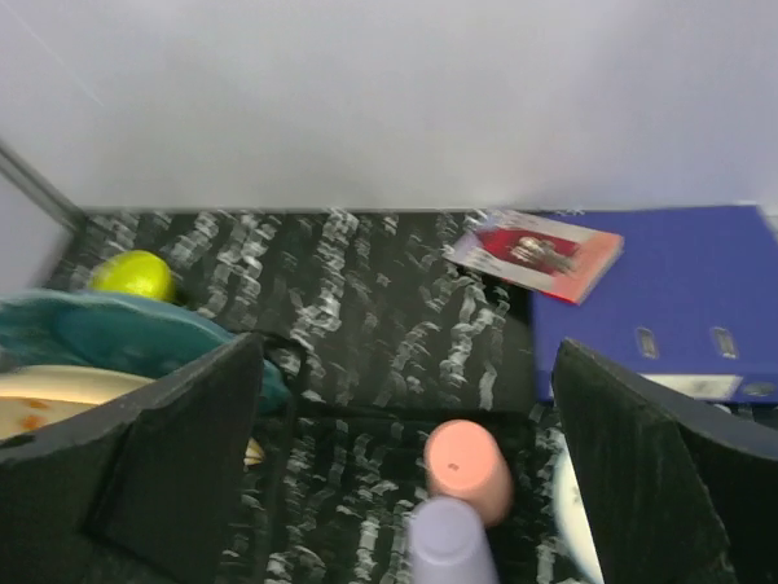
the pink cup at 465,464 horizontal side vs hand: right
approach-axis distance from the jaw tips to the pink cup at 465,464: 8 centimeters
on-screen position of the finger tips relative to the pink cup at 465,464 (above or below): above
